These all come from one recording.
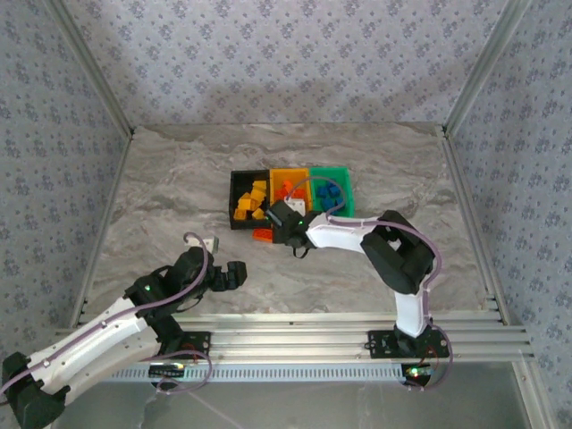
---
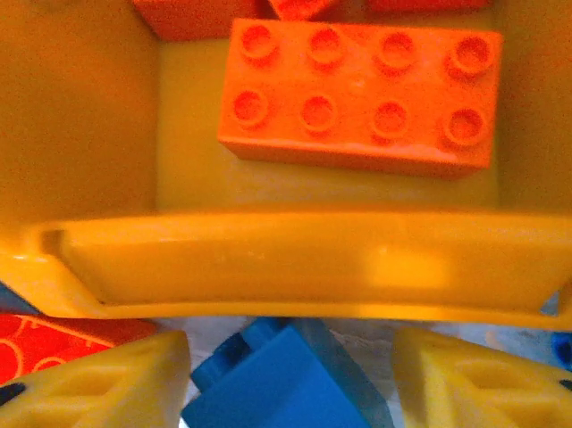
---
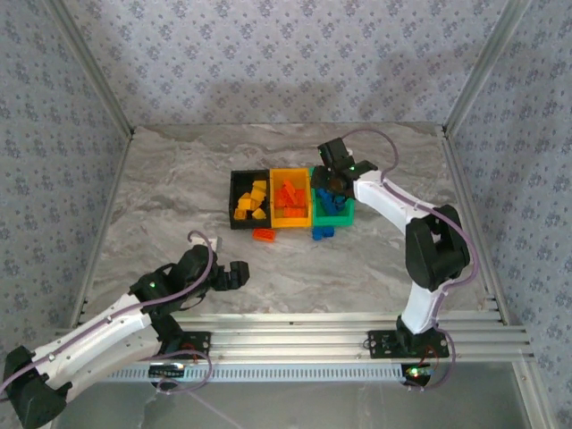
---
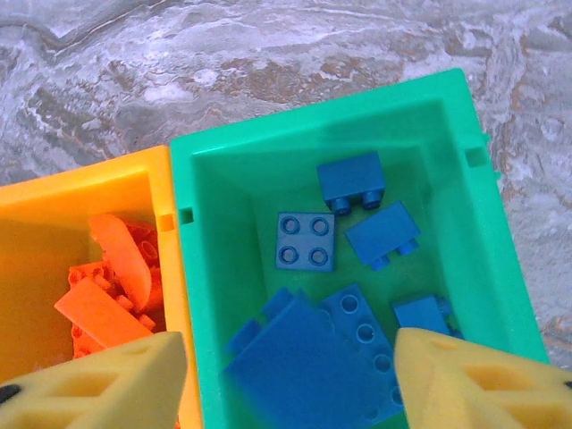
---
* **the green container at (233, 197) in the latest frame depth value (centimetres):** 18.1
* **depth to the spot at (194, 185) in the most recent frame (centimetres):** 14.3
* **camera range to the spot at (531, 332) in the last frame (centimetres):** 11.2
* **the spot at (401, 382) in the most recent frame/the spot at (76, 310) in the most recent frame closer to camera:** spot at (401, 382) in the most recent frame
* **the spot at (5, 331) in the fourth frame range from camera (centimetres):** 17.5
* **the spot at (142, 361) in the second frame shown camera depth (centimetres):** 7.3
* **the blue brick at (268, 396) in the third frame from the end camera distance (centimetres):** 7.1
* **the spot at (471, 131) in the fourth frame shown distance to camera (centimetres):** 12.4
